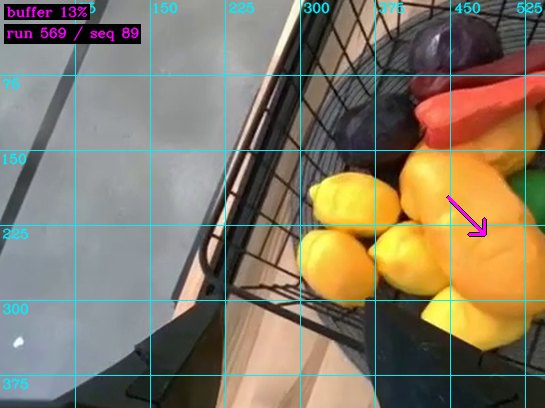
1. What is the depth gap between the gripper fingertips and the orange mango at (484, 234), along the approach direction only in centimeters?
Looks like 13.5 centimetres.
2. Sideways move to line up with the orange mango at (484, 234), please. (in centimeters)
11.6 centimetres right, approximately.
